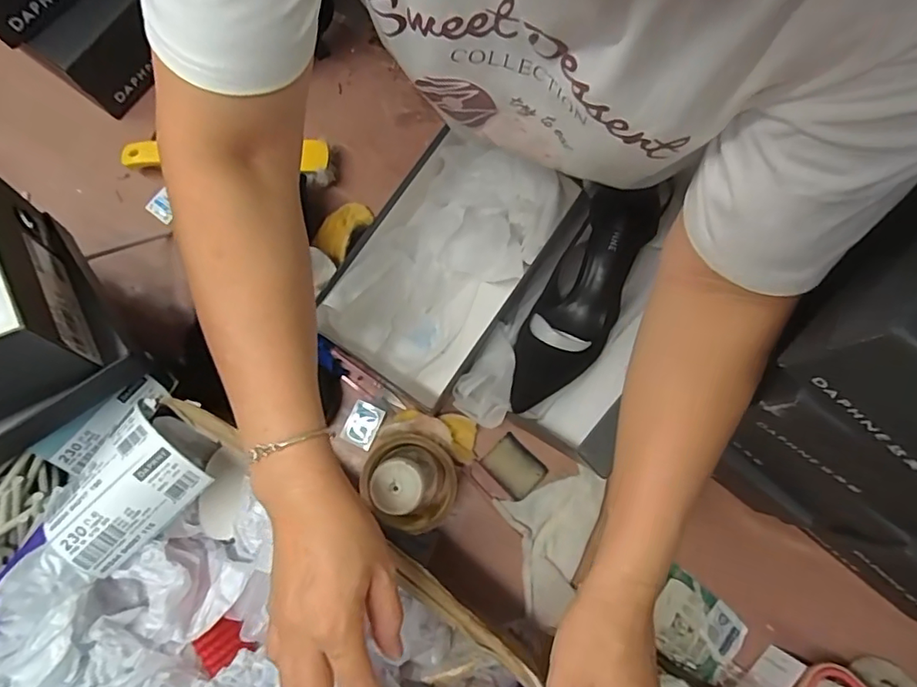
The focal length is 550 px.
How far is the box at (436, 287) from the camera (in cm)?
57.6
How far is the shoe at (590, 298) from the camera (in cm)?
55.6
